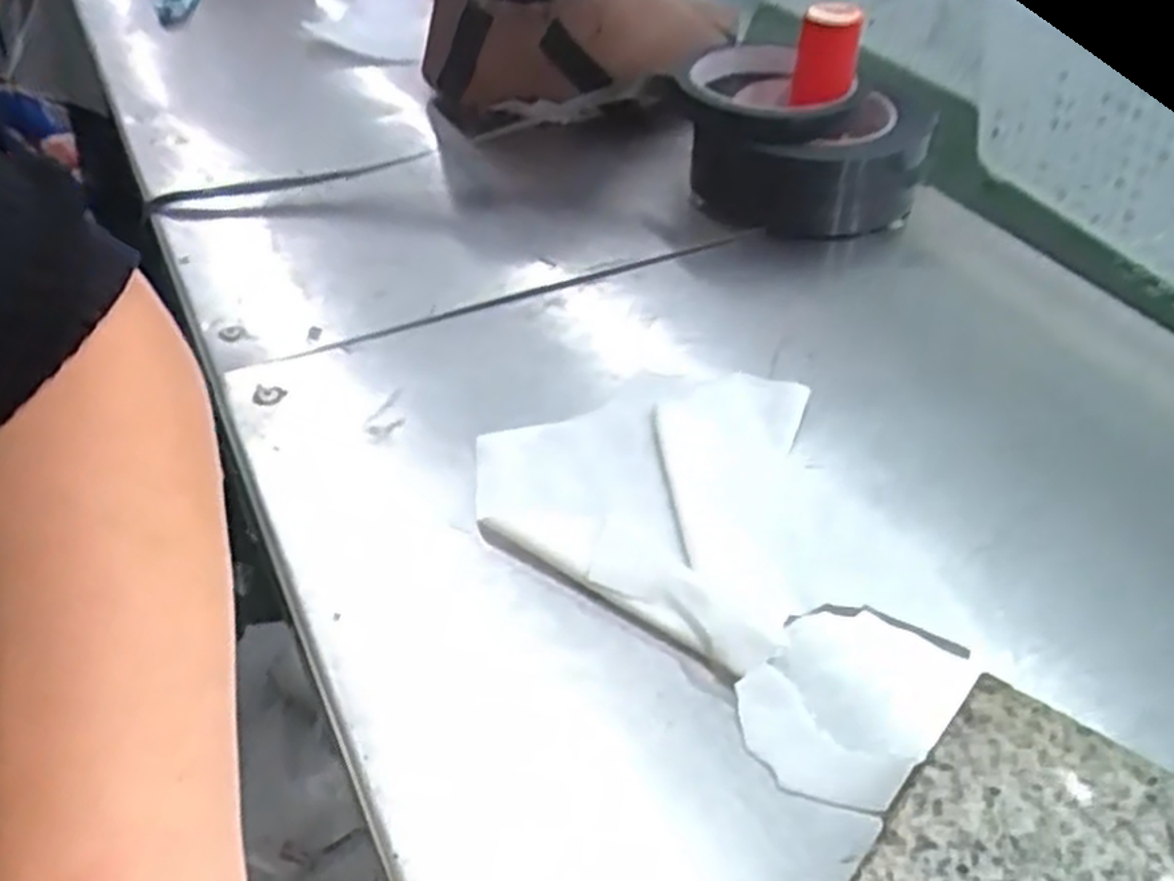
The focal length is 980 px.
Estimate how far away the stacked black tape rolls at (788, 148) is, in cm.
54.5
